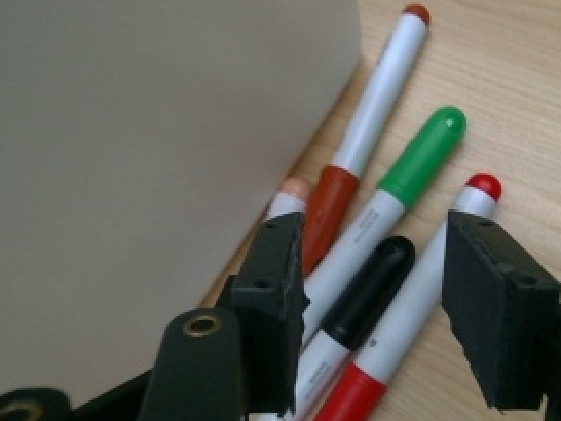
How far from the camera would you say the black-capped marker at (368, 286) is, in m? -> 0.168 meters from the camera.
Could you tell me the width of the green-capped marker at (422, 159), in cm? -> 1.7 centimeters, roughly.
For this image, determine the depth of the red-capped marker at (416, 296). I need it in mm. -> 165 millimeters or so.
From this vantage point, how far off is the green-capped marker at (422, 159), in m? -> Around 0.180 meters.
